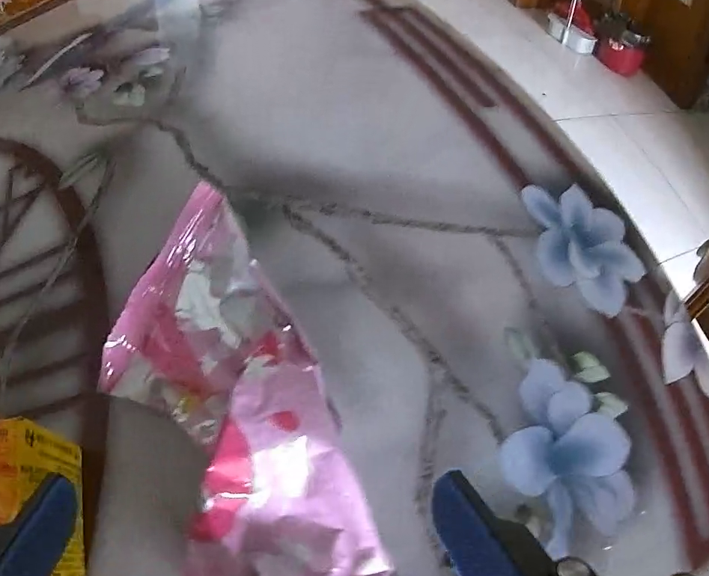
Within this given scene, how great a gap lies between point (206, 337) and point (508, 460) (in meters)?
0.10

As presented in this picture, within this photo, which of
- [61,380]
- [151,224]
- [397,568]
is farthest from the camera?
[151,224]

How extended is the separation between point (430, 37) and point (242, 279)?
0.740ft

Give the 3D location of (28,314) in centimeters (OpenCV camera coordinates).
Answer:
(-13.3, 0.8, 15.5)

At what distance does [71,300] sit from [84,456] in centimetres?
6.6

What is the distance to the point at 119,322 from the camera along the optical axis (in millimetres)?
132

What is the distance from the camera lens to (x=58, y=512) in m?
0.08

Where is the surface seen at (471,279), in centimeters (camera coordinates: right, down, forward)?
(4.4, -0.4, 16.9)

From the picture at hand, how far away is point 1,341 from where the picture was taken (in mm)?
148

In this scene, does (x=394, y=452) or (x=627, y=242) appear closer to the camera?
(x=394, y=452)

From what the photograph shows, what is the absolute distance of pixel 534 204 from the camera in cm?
19.0

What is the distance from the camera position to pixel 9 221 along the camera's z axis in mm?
182

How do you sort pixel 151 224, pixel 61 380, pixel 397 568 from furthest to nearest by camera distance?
pixel 151 224 > pixel 61 380 > pixel 397 568

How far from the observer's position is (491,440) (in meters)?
0.14

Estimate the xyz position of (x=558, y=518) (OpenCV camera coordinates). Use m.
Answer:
(0.070, 0.070, 0.126)

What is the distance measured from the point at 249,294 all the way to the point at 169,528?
0.252 feet

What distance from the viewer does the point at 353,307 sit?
161 millimetres

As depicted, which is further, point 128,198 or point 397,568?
point 128,198

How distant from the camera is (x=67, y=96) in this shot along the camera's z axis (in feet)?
0.77

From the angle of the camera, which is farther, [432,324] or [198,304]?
[432,324]

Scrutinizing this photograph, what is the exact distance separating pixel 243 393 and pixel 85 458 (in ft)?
0.25

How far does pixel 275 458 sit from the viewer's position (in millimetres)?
98

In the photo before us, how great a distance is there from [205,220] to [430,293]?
8.1 cm
